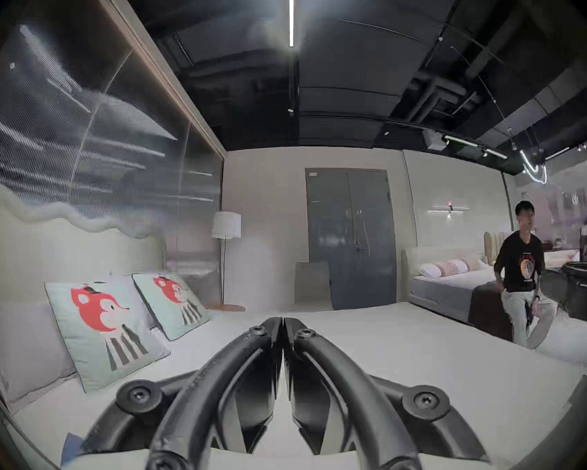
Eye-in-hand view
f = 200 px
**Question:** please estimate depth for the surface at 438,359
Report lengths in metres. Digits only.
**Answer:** 0.48

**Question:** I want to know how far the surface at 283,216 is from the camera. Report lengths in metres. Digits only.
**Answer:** 3.01

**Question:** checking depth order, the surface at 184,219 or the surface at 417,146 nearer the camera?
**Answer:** surface at 184,219

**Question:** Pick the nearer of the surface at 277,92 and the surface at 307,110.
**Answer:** surface at 307,110

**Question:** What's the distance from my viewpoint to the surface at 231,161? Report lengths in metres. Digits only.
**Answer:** 3.13

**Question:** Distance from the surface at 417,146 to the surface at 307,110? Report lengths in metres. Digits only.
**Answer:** 2.48

